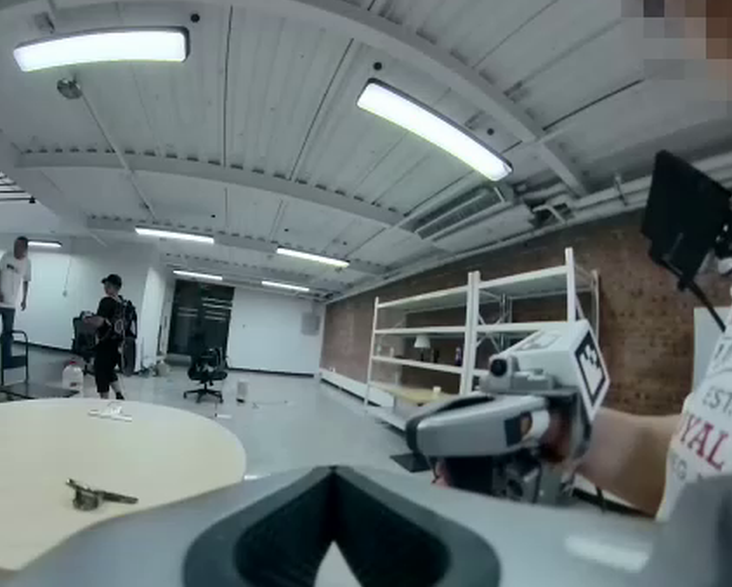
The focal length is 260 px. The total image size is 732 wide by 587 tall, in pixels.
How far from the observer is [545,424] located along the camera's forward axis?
180 mm

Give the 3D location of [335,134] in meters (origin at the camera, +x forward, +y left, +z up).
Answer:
(2.180, 0.227, 1.405)

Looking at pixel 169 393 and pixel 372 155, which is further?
pixel 169 393

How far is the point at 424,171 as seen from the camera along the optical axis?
8.613 feet

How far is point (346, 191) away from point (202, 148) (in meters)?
1.65

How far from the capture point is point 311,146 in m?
2.33

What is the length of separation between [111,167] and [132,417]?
282.9 centimetres

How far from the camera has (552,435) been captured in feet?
0.59

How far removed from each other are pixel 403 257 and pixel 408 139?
9.319 feet

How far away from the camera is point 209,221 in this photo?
3.73m

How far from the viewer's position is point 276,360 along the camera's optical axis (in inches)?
204.20

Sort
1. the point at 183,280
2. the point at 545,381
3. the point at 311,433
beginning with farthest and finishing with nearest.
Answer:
the point at 183,280, the point at 311,433, the point at 545,381

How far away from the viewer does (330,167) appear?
2643mm

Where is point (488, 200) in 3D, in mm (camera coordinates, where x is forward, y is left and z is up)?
(2563, -1227, 942)

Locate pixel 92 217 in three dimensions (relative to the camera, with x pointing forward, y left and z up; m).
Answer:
(3.160, 4.700, 1.589)

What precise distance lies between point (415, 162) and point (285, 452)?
10.232 ft

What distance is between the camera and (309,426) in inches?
117.36

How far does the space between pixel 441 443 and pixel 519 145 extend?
2661 millimetres

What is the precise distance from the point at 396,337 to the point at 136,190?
455.3 centimetres

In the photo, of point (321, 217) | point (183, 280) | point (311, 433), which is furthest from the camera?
point (183, 280)

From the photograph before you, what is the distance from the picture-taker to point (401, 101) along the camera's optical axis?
1447 mm

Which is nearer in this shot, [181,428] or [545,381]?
[545,381]

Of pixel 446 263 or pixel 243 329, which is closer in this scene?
pixel 446 263
